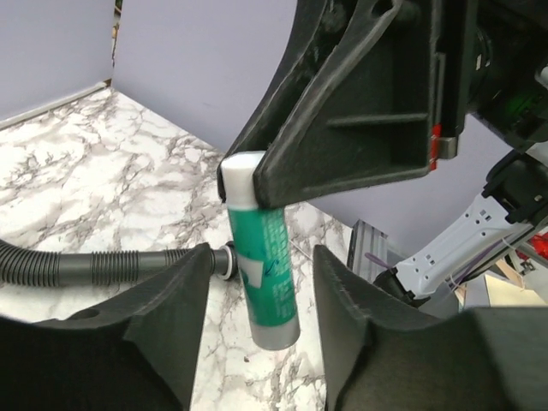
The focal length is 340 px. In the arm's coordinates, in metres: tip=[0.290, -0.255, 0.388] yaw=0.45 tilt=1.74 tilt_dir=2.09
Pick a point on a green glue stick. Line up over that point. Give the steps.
Green glue stick: pixel (259, 230)
Going straight down, the gripper lands at: (261, 252)
Gap right in the picture ≈ -0.014 m
Gap up in the picture ≈ -0.023 m (as if seen from straight overhead; perspective puts the point's pixel above the landing spot)
Picture right, in the arm's axes = (cos(yaw), sin(yaw)) = (cos(0.45), sin(0.45)) = (0.900, 0.435)
Picture up, in the arm's axes = (-sin(yaw), cos(yaw)) = (-0.435, 0.900)
Move = gap right * picture right + gap up * picture up = -0.014 * (0.900, 0.435) + (-0.023) * (-0.435, 0.900) = (-0.003, -0.027) m
New position = tip + move = (0.290, -0.255) + (-0.003, -0.027) = (0.287, -0.282) m
Length of the move = sqrt((-0.003)^2 + (-0.027)^2) = 0.027 m
Lined up before the move (within 0.02 m)? 0.027 >= 0.02, so no
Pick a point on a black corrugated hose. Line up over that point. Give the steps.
Black corrugated hose: pixel (23, 267)
Going straight down, the gripper lands at: (261, 252)
Gap right in the picture ≈ -0.199 m
Gap up in the picture ≈ 0.172 m (as if seen from straight overhead; perspective puts the point's pixel below the landing spot)
Picture right, in the arm's axes = (cos(yaw), sin(yaw)) = (cos(0.45), sin(0.45)) = (0.900, 0.435)
Picture up, in the arm's axes = (-sin(yaw), cos(yaw)) = (-0.435, 0.900)
Move = gap right * picture right + gap up * picture up = -0.199 * (0.900, 0.435) + 0.172 * (-0.435, 0.900) = (-0.254, 0.068) m
New position = tip + move = (0.290, -0.255) + (-0.254, 0.068) = (0.036, -0.187) m
Length of the move = sqrt((-0.254)^2 + 0.068^2) = 0.263 m
Lined up before the move (within 0.02 m)? 0.263 >= 0.02, so no
